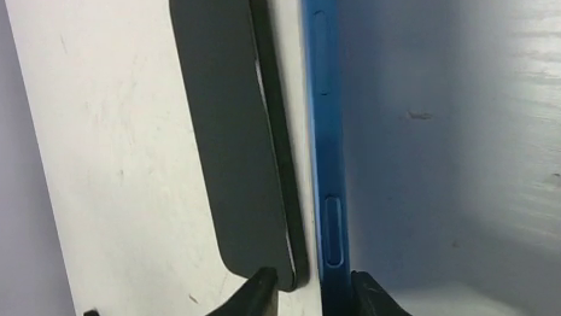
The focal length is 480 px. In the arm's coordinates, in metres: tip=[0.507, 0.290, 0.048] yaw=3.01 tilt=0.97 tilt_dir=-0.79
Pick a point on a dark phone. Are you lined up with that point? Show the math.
Dark phone: pixel (218, 9)
Going straight down, the gripper lands at: (381, 252)
Error right in the picture ≈ -0.089 m
Error up in the picture ≈ 0.084 m
Picture right, in the arm's axes = (cos(yaw), sin(yaw)) = (cos(3.01), sin(3.01)) = (-0.991, 0.131)
Picture up, in the arm's axes = (-sin(yaw), cos(yaw)) = (-0.131, -0.991)
Move = error right × picture right + error up × picture up = -0.089 × (-0.991, 0.131) + 0.084 × (-0.131, -0.991) = (0.077, -0.095) m
New position = tip + move = (0.507, 0.290) + (0.077, -0.095) = (0.584, 0.195) m
Length of the move = √(0.077² + (-0.095)²) = 0.122 m
Lined up (within 0.02 m)? 0.122 ≥ 0.02, so no
